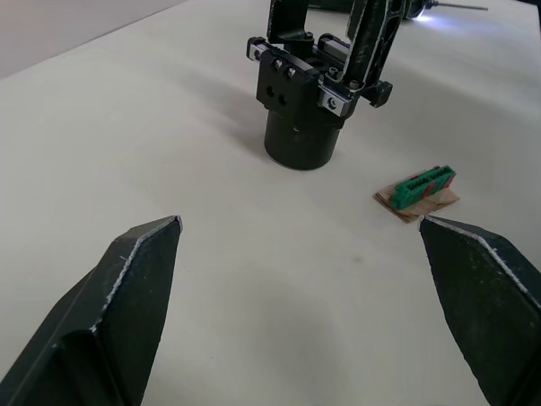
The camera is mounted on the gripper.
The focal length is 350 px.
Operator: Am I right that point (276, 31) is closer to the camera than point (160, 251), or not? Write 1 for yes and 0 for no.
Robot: 0
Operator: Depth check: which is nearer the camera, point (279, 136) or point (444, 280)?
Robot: point (444, 280)
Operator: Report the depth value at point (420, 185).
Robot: 21.8cm
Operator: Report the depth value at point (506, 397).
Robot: 6.4cm
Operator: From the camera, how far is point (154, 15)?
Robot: 36.1cm
